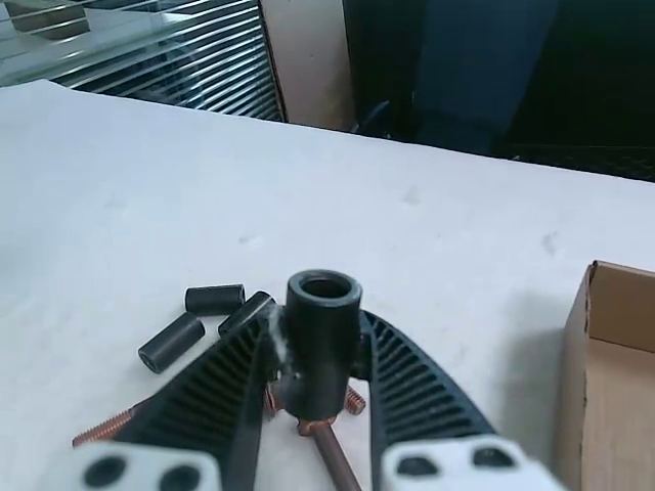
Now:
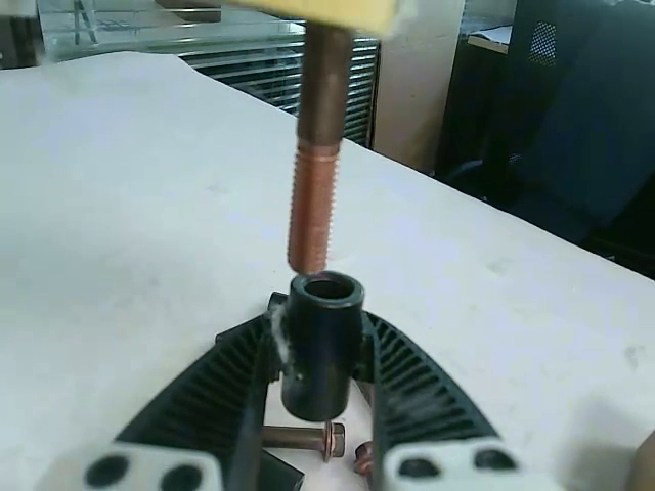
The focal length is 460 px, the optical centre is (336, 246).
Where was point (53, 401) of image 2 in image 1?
out of view
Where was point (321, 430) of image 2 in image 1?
hidden
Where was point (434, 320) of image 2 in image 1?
[358, 268]
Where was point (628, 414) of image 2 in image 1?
[554, 298]
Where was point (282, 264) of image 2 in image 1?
[199, 260]
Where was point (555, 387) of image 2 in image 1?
[481, 294]
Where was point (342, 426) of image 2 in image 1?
hidden
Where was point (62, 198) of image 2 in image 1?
out of view
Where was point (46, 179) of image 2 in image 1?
out of view
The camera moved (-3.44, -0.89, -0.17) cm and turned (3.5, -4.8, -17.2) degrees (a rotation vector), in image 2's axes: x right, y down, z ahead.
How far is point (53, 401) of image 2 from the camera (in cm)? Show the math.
Same point in image 1: out of view, so can't triangulate
Depth by eye ≈ 23.3 cm
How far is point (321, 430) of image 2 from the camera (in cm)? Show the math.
Same point in image 1: hidden, so can't triangulate
Depth by eye ≈ 23.8 cm
